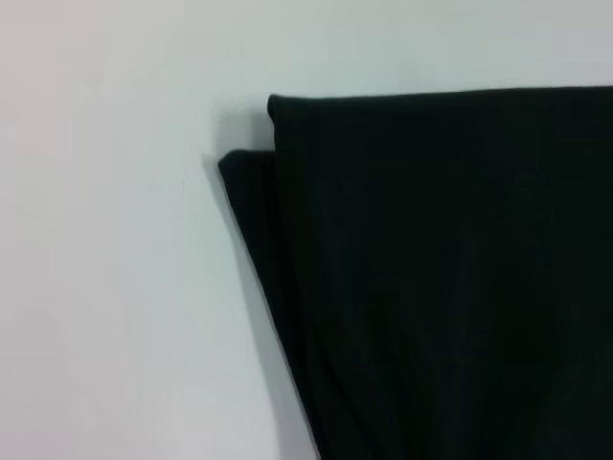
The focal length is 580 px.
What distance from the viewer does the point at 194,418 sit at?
0.653 ft

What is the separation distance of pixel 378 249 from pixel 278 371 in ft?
0.222

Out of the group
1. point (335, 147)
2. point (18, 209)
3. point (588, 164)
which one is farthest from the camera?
point (588, 164)

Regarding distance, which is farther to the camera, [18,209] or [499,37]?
[499,37]

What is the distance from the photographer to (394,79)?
12.41 inches

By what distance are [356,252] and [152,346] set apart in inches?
3.50

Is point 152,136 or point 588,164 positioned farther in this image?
point 588,164

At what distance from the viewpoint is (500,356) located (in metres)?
0.249

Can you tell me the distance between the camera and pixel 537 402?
24.4 cm

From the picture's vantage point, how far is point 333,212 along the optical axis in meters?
0.245

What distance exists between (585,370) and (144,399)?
187 millimetres

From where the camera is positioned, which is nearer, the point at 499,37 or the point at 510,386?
the point at 510,386

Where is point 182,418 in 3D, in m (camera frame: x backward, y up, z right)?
(-0.198, -0.062, -0.040)

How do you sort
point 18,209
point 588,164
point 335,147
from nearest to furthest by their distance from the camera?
1. point 18,209
2. point 335,147
3. point 588,164

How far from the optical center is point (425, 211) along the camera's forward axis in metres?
0.269

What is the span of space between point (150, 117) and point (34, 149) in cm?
4.8

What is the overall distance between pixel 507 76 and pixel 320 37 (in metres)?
0.121

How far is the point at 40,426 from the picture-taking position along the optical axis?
0.182 m

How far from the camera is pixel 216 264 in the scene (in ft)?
0.749

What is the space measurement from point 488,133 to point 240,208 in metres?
0.148

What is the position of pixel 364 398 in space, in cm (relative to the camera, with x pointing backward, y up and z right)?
(-21.7, -6.1, 2.4)

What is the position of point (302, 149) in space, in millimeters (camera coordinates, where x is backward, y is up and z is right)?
(-256, 36, 1)

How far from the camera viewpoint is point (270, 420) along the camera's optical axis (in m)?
0.208
